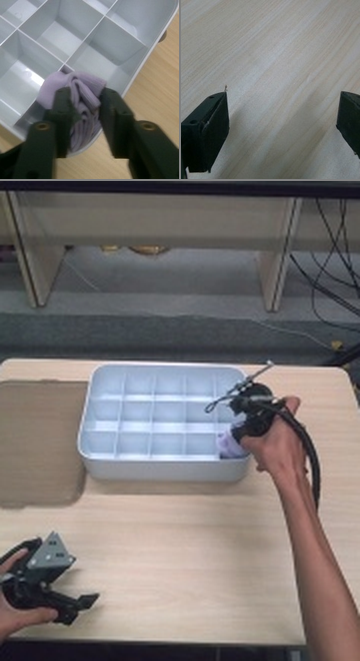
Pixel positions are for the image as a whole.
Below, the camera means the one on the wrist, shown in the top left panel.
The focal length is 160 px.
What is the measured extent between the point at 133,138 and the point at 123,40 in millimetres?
155

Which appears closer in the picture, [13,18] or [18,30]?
[18,30]

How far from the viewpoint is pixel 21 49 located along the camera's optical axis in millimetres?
193

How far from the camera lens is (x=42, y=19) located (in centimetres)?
19.5

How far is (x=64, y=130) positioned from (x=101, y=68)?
0.548 ft

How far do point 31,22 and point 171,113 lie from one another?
22.7 centimetres

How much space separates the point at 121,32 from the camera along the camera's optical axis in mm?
195

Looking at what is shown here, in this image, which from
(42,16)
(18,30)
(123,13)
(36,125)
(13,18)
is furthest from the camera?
(123,13)

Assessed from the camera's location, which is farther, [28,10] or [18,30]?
[28,10]

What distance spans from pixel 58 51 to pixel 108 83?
0.270ft

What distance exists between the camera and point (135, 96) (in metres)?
0.242

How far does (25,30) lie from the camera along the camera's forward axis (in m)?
0.177

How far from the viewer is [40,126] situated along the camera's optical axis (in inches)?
2.71

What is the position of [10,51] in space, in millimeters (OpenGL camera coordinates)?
(-89, 43, -172)

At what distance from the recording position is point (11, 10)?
21.9 centimetres

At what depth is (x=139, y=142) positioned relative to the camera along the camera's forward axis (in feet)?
0.213

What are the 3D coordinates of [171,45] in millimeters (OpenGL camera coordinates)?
(133, 73, -282)
